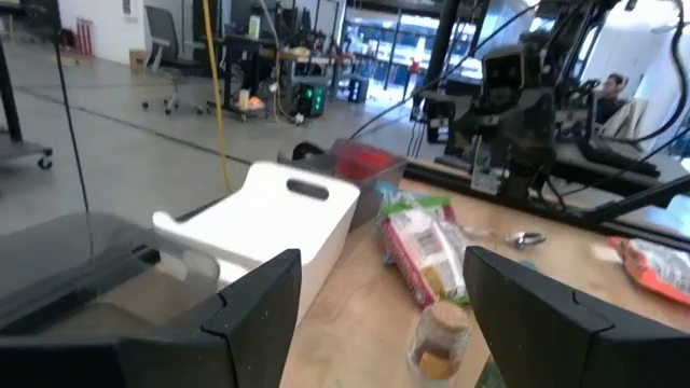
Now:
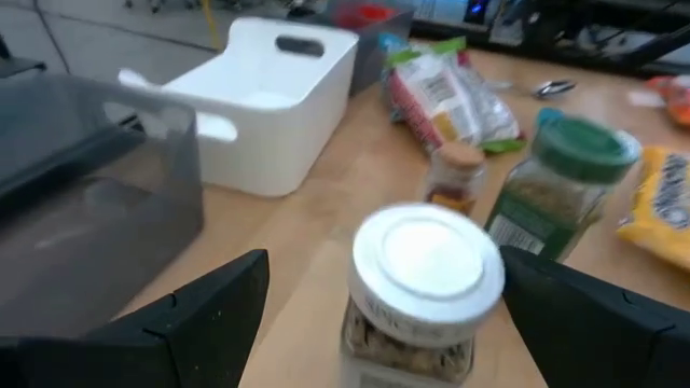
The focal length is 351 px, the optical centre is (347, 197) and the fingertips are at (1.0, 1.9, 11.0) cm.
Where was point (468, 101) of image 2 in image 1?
[453, 256]
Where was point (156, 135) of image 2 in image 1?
[173, 272]
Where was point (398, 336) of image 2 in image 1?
out of view
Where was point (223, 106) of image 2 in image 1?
[243, 258]
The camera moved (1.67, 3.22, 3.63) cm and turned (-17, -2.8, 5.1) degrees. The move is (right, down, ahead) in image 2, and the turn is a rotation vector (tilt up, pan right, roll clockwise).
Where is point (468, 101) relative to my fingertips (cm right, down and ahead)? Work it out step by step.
Same point in image 1: (453, 256)
Lens distortion: small
With the camera's turn undone = (453, 256) rotated by (17, 2.8, -5.1) degrees = (472, 141)
Disparity in y = 141 - 101 = 40 px
Pixels from centre = 141 - 197 = -56 px
Depth = (focal length * move down - pixels from centre * move ahead) / disparity = (351 * 3.22 - (-56) * 3.63) / 40 = (1130.22 - (-203.28)) / 40 = 1333.5 / 40 = 33.3 cm
Right of the camera = (x - centre x) * depth / focal length = (468 - 347) * 33.3 / 351 = 11.5 cm
Down from the camera = (y - centre y) * depth / focal length = (101 - 197) * 33.3 / 351 = -9.1 cm
Offset = (right, down, depth) - fingertips = (11.5, -9.1, 33.3) - (1.0, 1.9, 11.0) = (10.5, -11.0, 22.3) cm
Between the fingers? no
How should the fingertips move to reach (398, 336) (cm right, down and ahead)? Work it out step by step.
Same point in image 1: out of view, so can't triangulate
Depth by eye ~ 9.2 cm
Right of the camera = (x - centre x) * depth / focal length = (398 - 347) * 9.2 / 351 = 1.3 cm
Down from the camera = (y - centre y) * depth / focal length = (336 - 197) * 9.2 / 351 = 3.6 cm
Offset = (right, down, depth) - fingertips = (1.3, 3.6, 9.2) - (1.0, 1.9, 11.0) = (0.3, 1.7, -1.8) cm
Between the fingers? maybe
